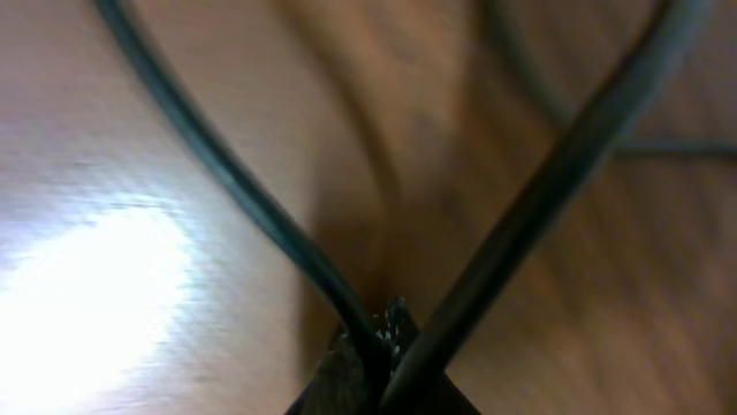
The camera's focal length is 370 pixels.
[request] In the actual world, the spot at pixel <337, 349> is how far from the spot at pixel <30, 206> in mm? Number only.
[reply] 76
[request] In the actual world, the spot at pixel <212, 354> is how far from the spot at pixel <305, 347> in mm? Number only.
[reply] 24
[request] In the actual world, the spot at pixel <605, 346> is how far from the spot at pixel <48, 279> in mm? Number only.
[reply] 160
